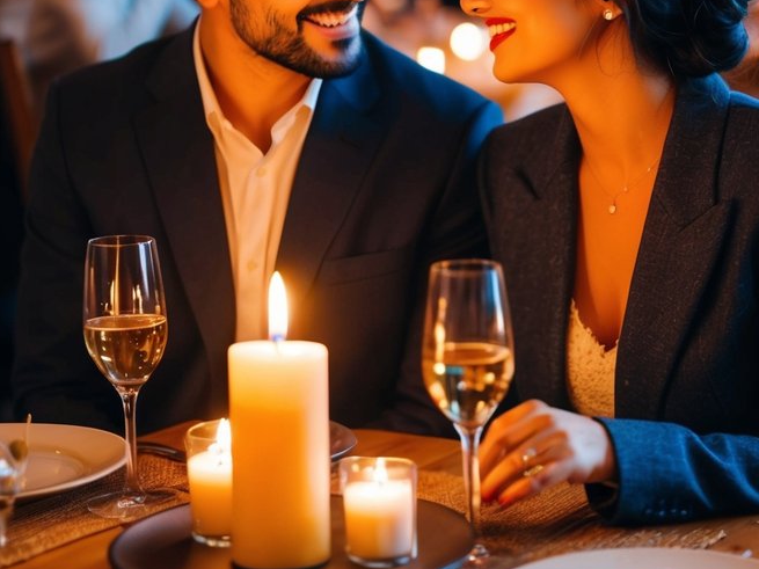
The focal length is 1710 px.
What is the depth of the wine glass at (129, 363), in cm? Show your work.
Endpoints: (125, 235), (125, 518)
Real span ≈ 25.9 cm
Apparent span = 518 − 235 = 283 px
Depth = focal length × real span ÷ apparent span = 1710 × 25.9 ÷ 283 = 156.5 cm
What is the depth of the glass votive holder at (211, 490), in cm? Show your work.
Endpoints: (206, 421), (213, 546)
Real span ≈ 10.6 cm
Apparent span = √((213 − 206)² + (546 − 421)²) = 125 px
Depth = focal length × real span ÷ apparent span = 1710 × 10.6 ÷ 125 = 145.0 cm
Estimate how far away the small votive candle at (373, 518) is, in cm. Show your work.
Endpoints: (377, 456), (377, 567)
Real span ≈ 8.9 cm
Apparent span = 567 − 456 = 111 px
Depth = focal length × real span ÷ apparent span = 1710 × 8.9 ÷ 111 = 137.1 cm
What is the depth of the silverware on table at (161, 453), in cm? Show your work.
Endpoints: (137, 445), (185, 457)
Real span ≈ 5.1 cm
Apparent span = √((185 − 137)² + (457 − 445)²) = 49 px
Depth = focal length × real span ÷ apparent span = 1710 × 5.1 ÷ 49 = 178.0 cm
